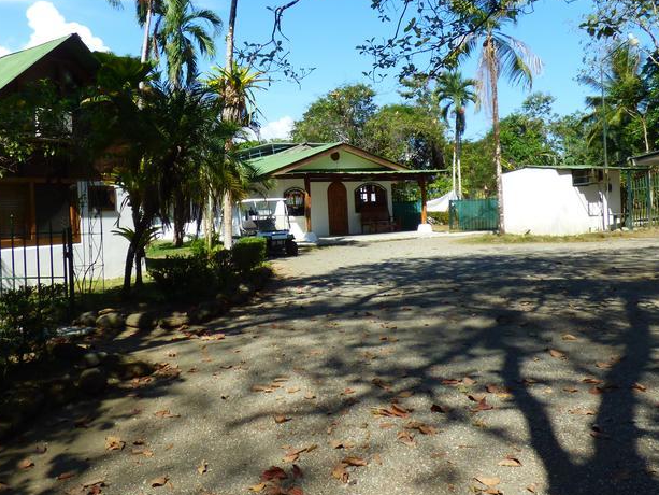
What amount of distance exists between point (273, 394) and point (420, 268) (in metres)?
9.67

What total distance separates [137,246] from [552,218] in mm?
19118

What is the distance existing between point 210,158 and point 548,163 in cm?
5289

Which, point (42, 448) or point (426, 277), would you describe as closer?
point (42, 448)

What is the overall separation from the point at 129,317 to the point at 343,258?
10556 mm

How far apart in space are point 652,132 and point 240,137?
1339 inches

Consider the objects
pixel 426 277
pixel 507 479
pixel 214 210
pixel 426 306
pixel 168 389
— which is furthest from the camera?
pixel 214 210

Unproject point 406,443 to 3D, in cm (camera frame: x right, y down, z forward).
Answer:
(49, 126, 406)

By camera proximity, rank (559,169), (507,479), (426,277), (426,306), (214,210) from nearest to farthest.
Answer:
(507,479) → (426,306) → (426,277) → (214,210) → (559,169)

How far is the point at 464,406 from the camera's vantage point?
4.70m

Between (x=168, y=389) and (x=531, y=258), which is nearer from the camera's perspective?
(x=168, y=389)

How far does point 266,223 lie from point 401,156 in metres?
27.7

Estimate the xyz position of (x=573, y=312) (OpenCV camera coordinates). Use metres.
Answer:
(3.05, 0.81, 7.99)

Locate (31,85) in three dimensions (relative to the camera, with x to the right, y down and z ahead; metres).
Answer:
(-3.69, -2.00, 7.36)

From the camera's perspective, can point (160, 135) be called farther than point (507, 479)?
Yes

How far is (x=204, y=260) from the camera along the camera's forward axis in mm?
10863

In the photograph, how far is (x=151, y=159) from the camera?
974 cm

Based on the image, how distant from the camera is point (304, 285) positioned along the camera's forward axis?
1249 cm

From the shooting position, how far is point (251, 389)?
5.38 metres

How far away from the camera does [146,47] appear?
2378 cm

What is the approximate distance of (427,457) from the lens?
3.85 metres

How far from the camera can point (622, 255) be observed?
1500cm

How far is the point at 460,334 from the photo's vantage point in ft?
23.2
